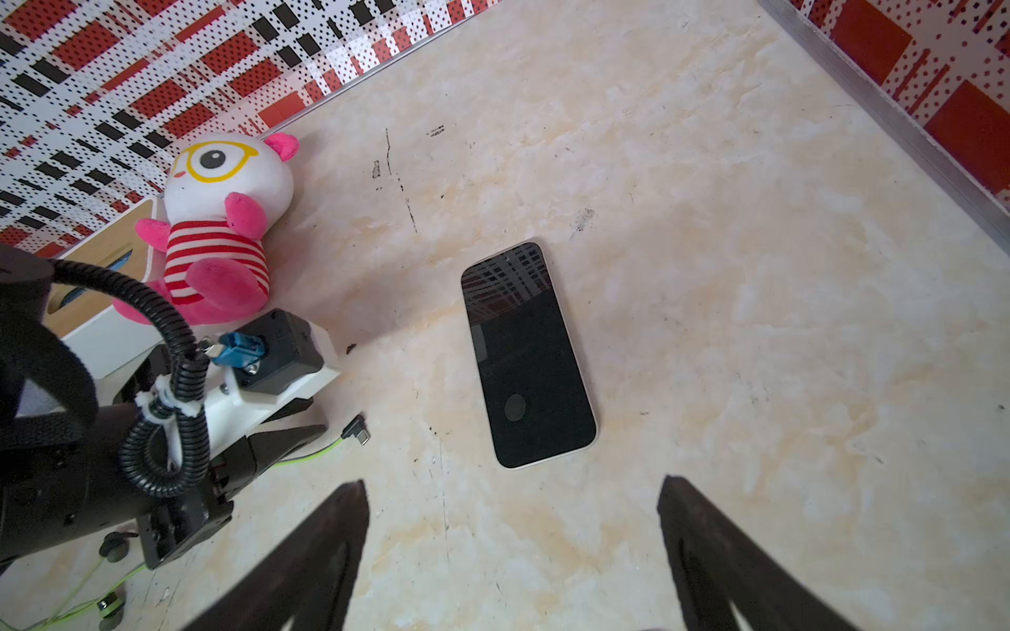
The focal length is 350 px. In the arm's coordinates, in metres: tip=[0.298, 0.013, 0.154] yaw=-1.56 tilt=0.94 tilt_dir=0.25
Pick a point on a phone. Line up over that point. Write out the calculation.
Phone: pixel (538, 406)
Going straight down, the gripper lands at: (582, 498)
Error right in the picture ≈ -0.024 m
Error up in the picture ≈ 0.053 m
Picture right, in the arm's axes = (cos(yaw), sin(yaw)) = (cos(-1.56), sin(-1.56)) = (0.011, -1.000)
Picture up, in the arm's axes = (-sin(yaw), cos(yaw)) = (1.000, 0.011)
Move = error right × picture right + error up × picture up = -0.024 × (0.011, -1.000) + 0.053 × (1.000, 0.011) = (0.053, 0.025) m
Goal = tip + move = (0.298, 0.013) + (0.053, 0.025) = (0.351, 0.038) m
Length of the move = √(0.053² + 0.025²) = 0.059 m
Already lined up (within 0.02 m)? 0.059 ≥ 0.02, so no
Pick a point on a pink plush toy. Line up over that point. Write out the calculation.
Pink plush toy: pixel (229, 189)
Going straight down, the gripper lands at: (582, 498)
Error right in the picture ≈ -0.297 m
Error up in the picture ≈ 0.240 m
Picture right, in the arm's axes = (cos(yaw), sin(yaw)) = (cos(-1.56), sin(-1.56)) = (0.011, -1.000)
Picture up, in the arm's axes = (-sin(yaw), cos(yaw)) = (1.000, 0.011)
Move = error right × picture right + error up × picture up = -0.297 × (0.011, -1.000) + 0.240 × (1.000, 0.011) = (0.237, 0.300) m
Goal = tip + move = (0.298, 0.013) + (0.237, 0.300) = (0.535, 0.313) m
Length of the move = √(0.237² + 0.300²) = 0.382 m
Already lined up (within 0.02 m)? 0.382 ≥ 0.02, so no
